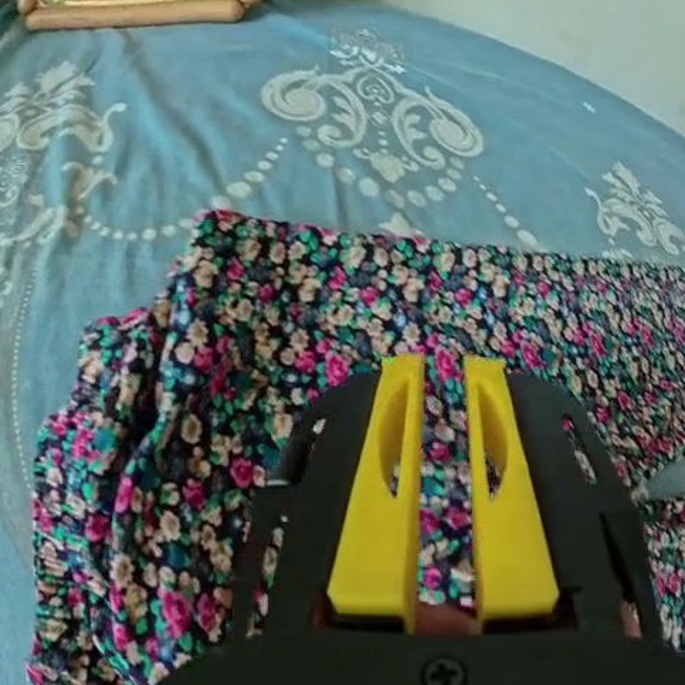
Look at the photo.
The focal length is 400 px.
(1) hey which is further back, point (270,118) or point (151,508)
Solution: point (270,118)
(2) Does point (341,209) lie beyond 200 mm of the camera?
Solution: yes
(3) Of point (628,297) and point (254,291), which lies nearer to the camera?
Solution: point (254,291)
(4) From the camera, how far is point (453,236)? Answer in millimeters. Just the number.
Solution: 394
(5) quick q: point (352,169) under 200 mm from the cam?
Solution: no
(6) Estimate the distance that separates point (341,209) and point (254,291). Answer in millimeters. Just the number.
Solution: 139
